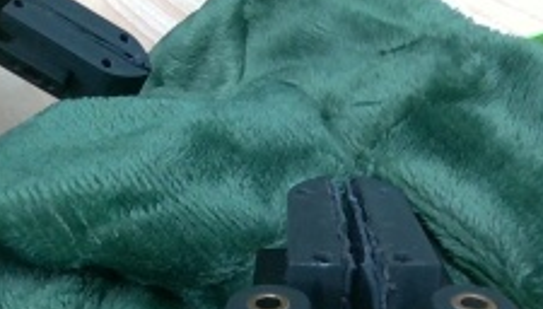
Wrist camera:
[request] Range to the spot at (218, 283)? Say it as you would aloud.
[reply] ten centimetres
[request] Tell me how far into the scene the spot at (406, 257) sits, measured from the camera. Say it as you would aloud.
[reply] eight centimetres
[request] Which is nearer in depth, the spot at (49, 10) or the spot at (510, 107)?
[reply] the spot at (510, 107)
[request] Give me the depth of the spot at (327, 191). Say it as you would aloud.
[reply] ten centimetres
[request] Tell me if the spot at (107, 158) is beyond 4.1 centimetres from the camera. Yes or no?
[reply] yes
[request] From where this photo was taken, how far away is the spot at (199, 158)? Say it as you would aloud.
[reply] ten centimetres
